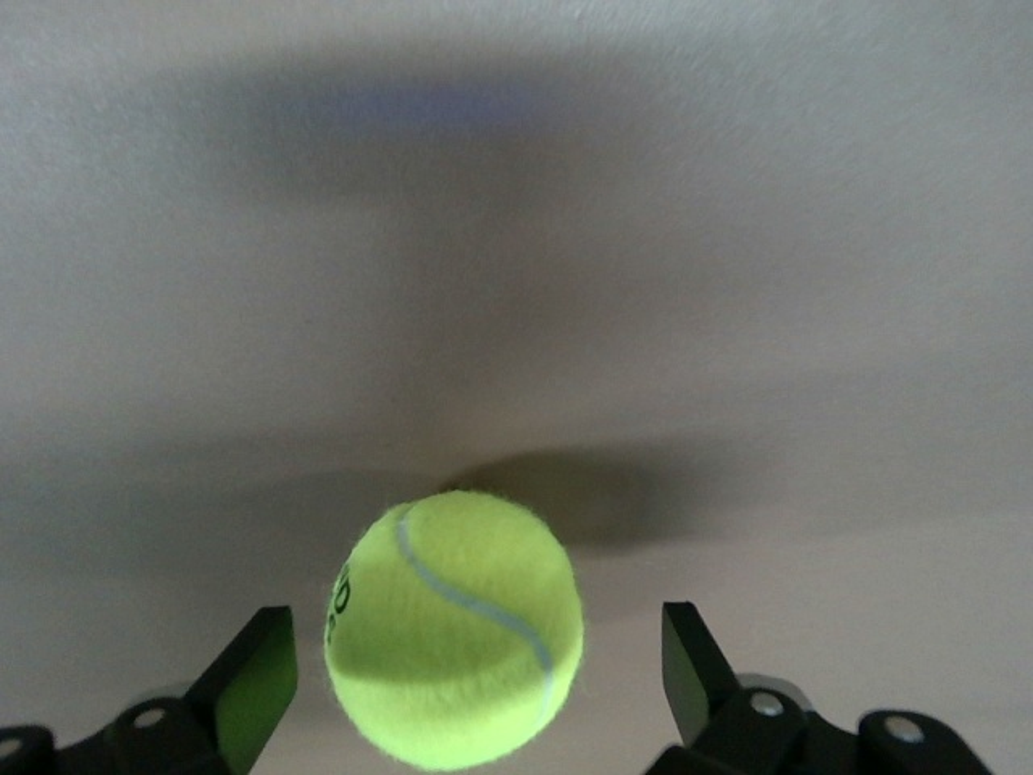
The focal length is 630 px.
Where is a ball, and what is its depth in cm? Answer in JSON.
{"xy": [454, 649], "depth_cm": 13.9}
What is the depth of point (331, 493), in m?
0.19
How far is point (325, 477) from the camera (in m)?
0.19
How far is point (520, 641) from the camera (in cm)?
14.2
